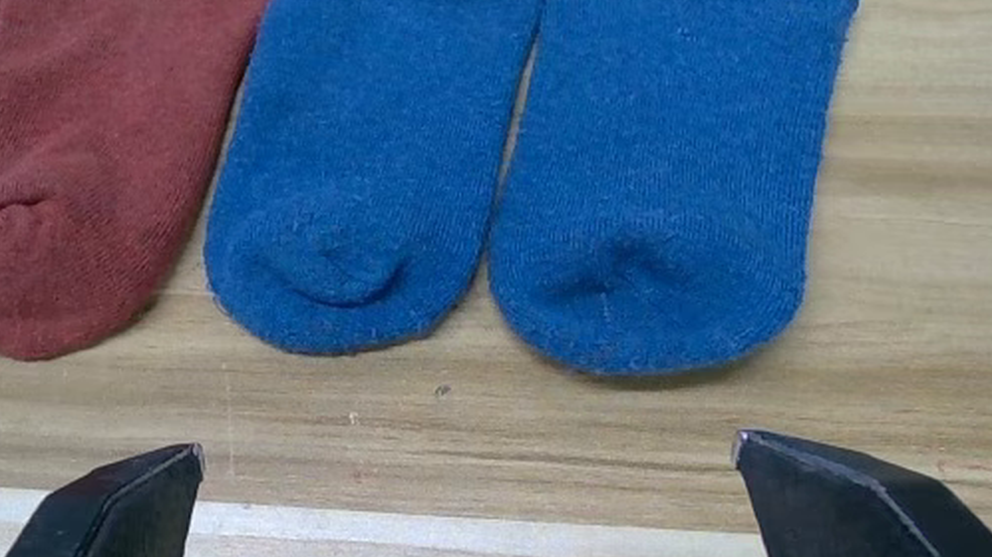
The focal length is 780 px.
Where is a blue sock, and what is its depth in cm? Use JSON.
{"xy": [653, 223], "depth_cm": 18.5}
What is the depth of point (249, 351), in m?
0.193
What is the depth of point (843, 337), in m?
0.183
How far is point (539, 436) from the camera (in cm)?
18.0
